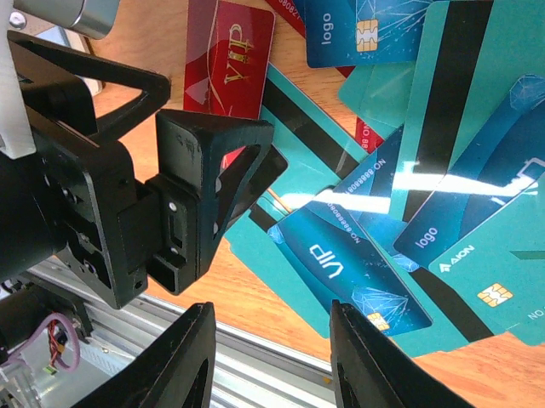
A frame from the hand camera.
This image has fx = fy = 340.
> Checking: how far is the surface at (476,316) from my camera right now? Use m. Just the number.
0.150
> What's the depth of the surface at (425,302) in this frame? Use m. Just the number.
0.161
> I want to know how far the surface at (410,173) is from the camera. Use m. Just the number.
0.140
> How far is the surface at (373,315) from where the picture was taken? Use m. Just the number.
0.181
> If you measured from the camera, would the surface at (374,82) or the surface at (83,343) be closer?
surface at (374,82)
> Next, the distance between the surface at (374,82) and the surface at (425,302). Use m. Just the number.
0.106
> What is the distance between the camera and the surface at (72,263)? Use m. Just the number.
0.124
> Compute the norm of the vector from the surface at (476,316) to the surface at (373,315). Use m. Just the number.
0.049
